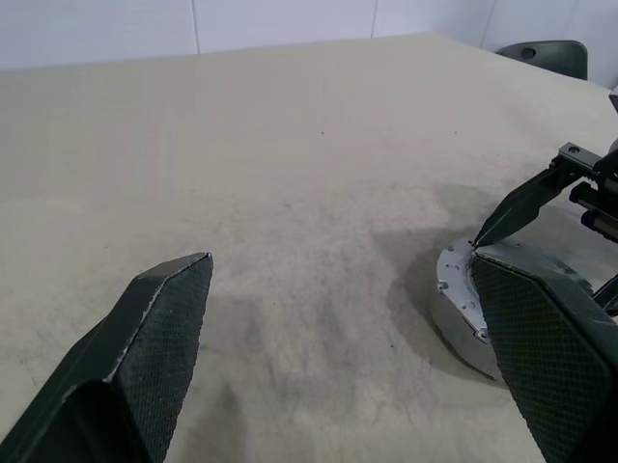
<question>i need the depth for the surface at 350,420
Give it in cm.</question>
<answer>17.8 cm</answer>
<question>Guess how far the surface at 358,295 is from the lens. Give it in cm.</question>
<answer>23.9 cm</answer>
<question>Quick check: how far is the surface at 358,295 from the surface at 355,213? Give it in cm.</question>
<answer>8.8 cm</answer>
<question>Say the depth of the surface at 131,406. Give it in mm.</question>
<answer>60 mm</answer>
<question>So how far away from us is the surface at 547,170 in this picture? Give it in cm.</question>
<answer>23.5 cm</answer>
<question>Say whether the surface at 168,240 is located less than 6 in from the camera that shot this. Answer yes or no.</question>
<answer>no</answer>
